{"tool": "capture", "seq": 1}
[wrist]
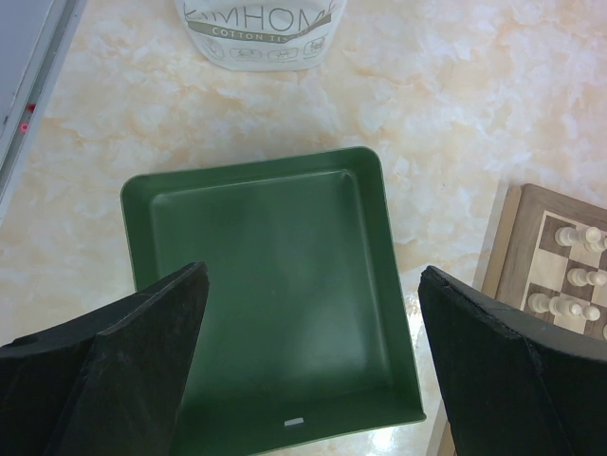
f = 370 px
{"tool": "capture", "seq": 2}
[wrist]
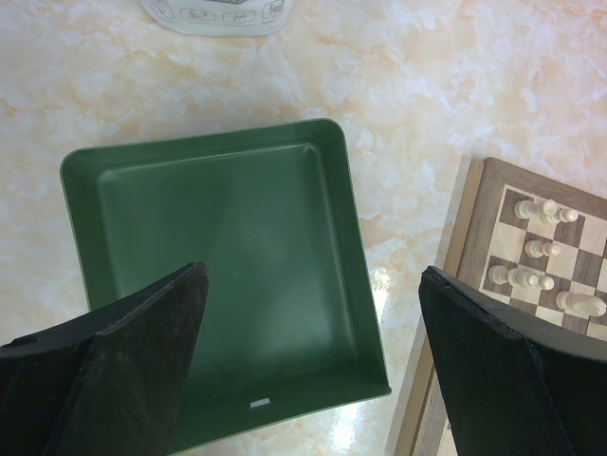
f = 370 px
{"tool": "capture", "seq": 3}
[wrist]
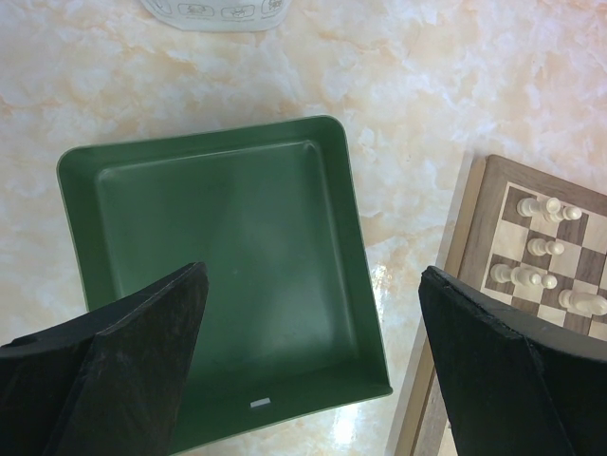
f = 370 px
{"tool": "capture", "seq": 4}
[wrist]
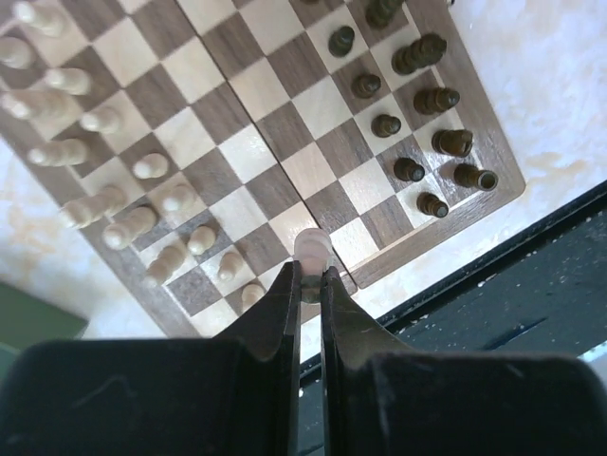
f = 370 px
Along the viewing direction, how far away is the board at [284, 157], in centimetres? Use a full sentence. The depth at the board at [284, 157] is 25.1 cm.
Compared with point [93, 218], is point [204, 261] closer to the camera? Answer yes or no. No.
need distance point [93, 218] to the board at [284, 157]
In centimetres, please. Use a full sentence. The estimated distance from the board at [284, 157] to point [93, 218] is 12.3 cm.
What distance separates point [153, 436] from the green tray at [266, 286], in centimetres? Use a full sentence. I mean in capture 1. Between point [153, 436] and the green tray at [266, 286], the distance is 20.7 cm.
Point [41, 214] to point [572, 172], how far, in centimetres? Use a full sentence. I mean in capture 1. From point [41, 214] to point [572, 172] it is 47.4 cm.
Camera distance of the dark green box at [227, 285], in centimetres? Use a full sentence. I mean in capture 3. The dark green box at [227, 285] sits 29.5 cm from the camera.
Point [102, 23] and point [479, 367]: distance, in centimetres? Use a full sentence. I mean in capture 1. The direct distance between point [102, 23] and point [479, 367] works out to 36.8 cm.
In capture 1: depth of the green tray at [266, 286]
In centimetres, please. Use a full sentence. Measured from the camera, the green tray at [266, 286] is 30.8 cm away.
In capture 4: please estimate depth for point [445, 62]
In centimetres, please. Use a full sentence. In camera coordinates, point [445, 62] has a depth of 24.2 cm.
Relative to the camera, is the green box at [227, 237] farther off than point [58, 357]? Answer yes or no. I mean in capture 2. Yes.
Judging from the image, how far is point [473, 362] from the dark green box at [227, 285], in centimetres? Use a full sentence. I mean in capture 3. Between point [473, 362] and the dark green box at [227, 285], the distance is 22.4 cm.
